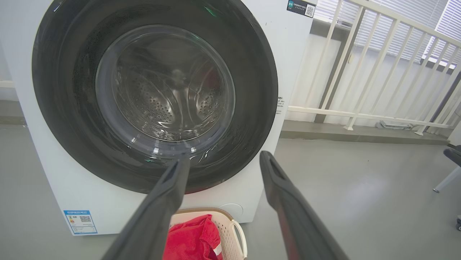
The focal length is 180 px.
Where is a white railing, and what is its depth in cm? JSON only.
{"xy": [420, 114], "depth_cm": 178.7}
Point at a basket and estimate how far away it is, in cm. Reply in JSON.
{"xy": [213, 211], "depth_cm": 52.8}
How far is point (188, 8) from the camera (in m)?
0.300
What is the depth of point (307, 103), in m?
1.522
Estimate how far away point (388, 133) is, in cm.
167.1
